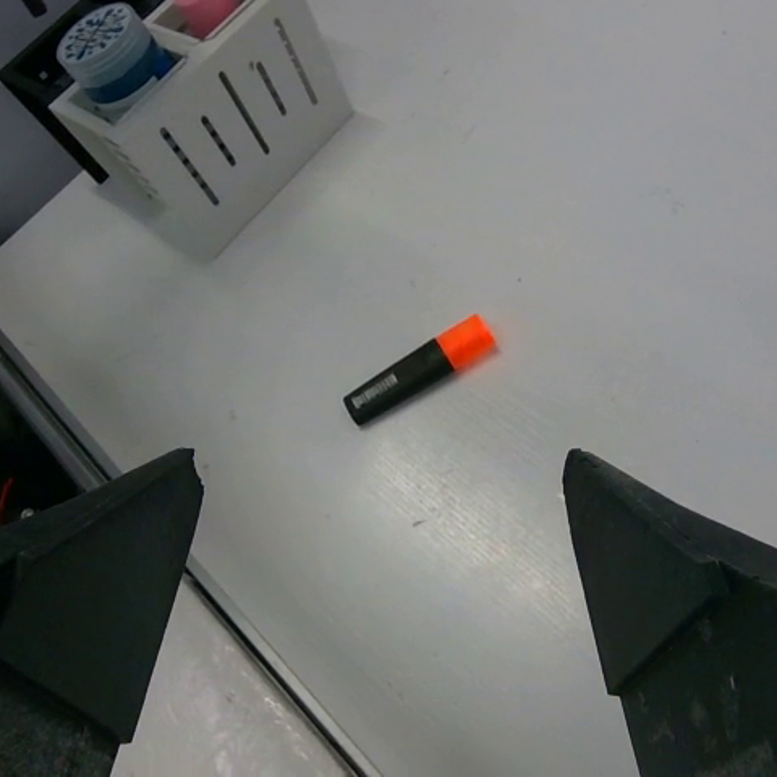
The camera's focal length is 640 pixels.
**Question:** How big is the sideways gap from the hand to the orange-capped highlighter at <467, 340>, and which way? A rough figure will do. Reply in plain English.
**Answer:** Relative to the jaws, the side-to-side position of the orange-capped highlighter at <467, 340> is 4 cm to the right.

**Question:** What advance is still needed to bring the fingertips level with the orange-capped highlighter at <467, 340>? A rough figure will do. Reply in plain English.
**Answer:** Ignoring sideways offset, the orange-capped highlighter at <467, 340> is ahead of the fingertips along the gripper's pointing direction by 20 cm.

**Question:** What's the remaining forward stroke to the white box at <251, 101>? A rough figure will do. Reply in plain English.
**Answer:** The along-axis distance from the fingertips to the white box at <251, 101> works out to 41 cm.

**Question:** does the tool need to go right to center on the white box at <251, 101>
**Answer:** no

